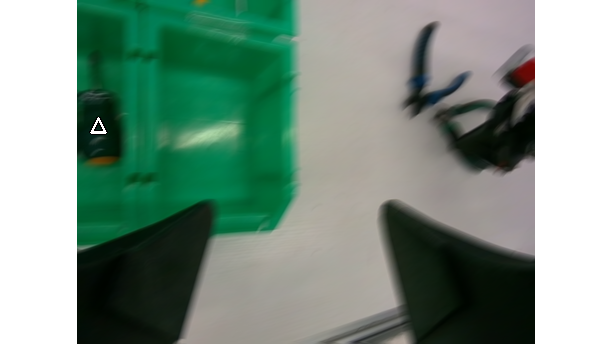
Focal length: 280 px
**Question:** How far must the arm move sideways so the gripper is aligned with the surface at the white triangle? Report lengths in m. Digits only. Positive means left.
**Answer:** 0.163

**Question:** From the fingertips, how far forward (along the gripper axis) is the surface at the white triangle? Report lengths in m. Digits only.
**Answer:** 0.090

